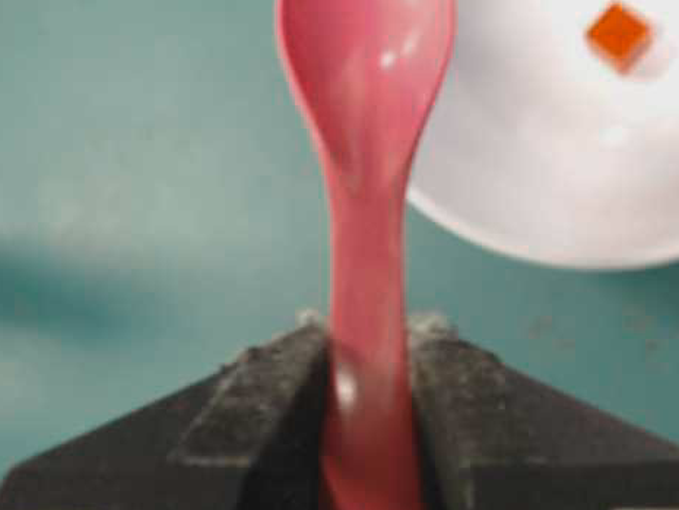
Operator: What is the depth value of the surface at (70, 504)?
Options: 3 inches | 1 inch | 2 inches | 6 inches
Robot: 3 inches
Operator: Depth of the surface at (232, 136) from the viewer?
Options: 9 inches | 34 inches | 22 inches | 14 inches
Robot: 14 inches
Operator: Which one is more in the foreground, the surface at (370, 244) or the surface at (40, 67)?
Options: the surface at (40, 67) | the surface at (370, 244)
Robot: the surface at (370, 244)
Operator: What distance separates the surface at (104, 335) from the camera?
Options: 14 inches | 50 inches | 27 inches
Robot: 14 inches
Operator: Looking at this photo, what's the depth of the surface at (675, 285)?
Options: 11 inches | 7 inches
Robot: 11 inches
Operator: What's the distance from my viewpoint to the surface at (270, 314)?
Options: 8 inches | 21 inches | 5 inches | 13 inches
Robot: 13 inches
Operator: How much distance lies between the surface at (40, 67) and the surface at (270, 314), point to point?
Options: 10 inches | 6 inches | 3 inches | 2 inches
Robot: 6 inches
